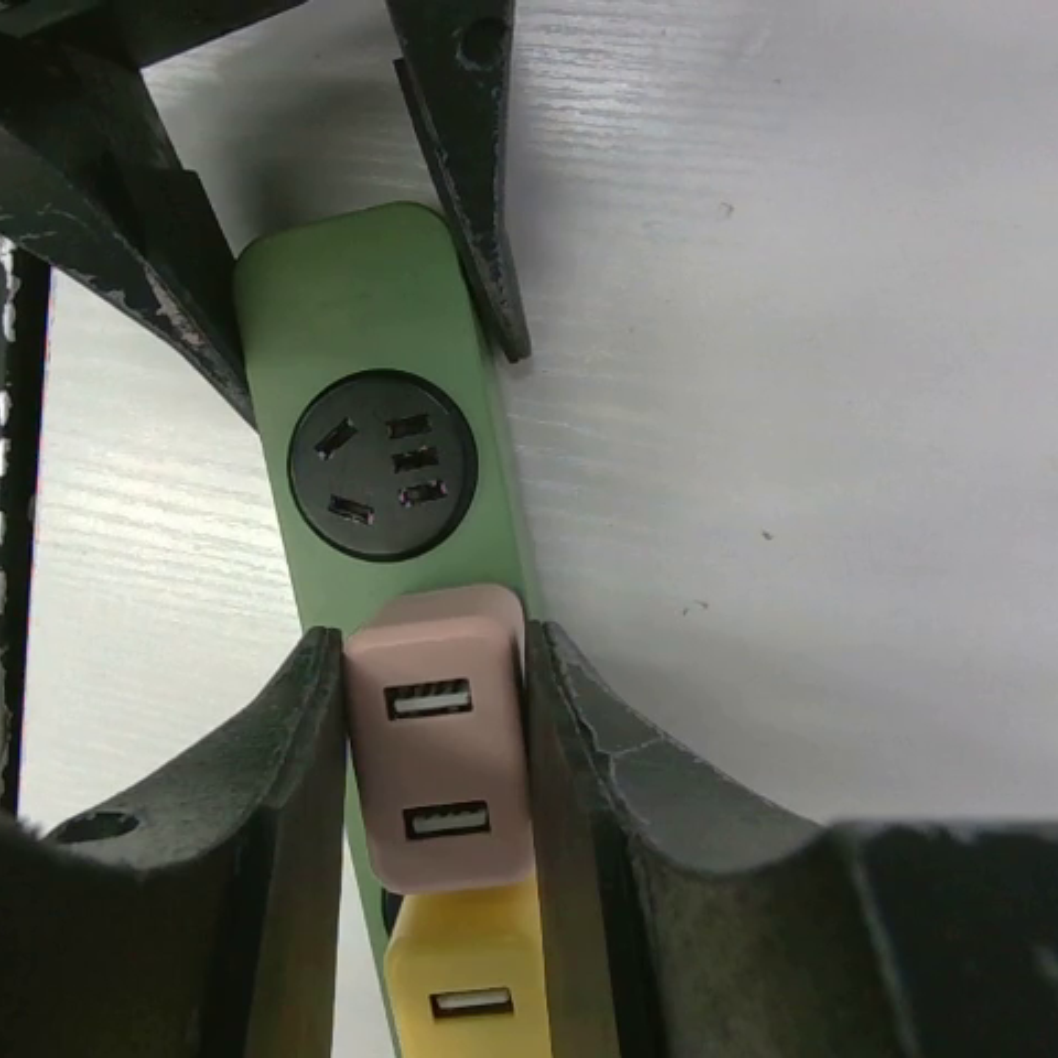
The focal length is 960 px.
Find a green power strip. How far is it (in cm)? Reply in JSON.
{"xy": [353, 298], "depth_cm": 18.1}
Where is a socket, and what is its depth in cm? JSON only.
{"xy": [380, 463], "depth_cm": 18.0}
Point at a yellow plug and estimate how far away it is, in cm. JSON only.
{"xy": [463, 964], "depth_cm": 14.5}
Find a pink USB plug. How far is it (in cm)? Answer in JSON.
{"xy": [430, 660], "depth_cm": 13.5}
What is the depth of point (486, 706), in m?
0.136
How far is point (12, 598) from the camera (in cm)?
23.8
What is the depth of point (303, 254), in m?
0.180
